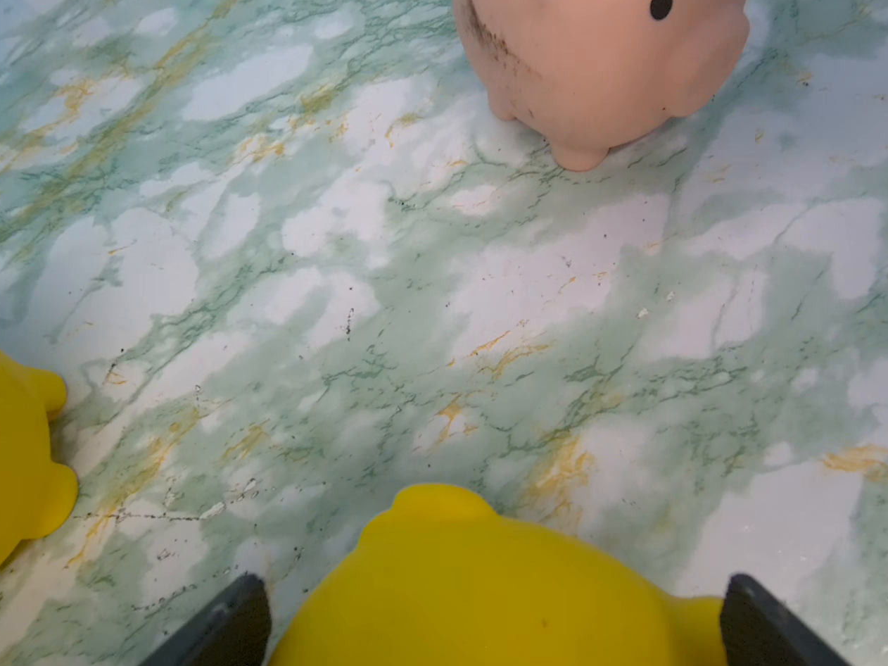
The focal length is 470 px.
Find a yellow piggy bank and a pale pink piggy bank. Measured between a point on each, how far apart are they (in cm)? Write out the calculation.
Yellow piggy bank: pixel (478, 652), depth ≈ 7.1 cm
Pale pink piggy bank: pixel (600, 25), depth ≈ 15.2 cm
Offset across the image ≈ 14.3 cm
Depth offset = 15.2 - 7.1 = 8.1 cm
Total distance = sqrt(offset across the image^2 + depth offset^2) = sqrt(14.3^2 + 8.1^2) = 16.4 cm
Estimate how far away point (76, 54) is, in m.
0.308
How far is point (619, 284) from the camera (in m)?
0.192
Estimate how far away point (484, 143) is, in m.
0.227
